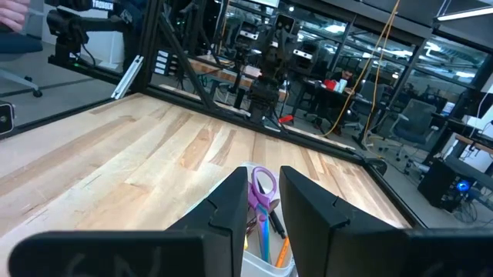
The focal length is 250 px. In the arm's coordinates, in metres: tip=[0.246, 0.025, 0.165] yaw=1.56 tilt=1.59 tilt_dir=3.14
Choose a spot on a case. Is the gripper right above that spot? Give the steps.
Case: at (265, 265)
Spot straight below the gripper: below the image
Error right in the image ~ 0.052 m
Error up in the image ~ 0.103 m
Image right, in the arm's axes = (cos(yaw), sin(yaw)) = (cos(1.56), sin(1.56)) = (0.011, 1.000)
Image up, in the arm's axes = (-sin(yaw), cos(yaw)) = (-1.000, 0.011)
Move = error right * image right + error up * image up = 0.052 * (0.011, 1.000) + 0.103 * (-1.000, 0.011) = (-0.102, 0.053) m
Goal = tip + move = (0.246, 0.025) + (-0.102, 0.053) = (0.144, 0.078) m
Length of the move = sqrt((-0.102)**2 + 0.053**2) = 0.115 m
Lined up (within 0.02 m)? 0.115 >= 0.02, so no
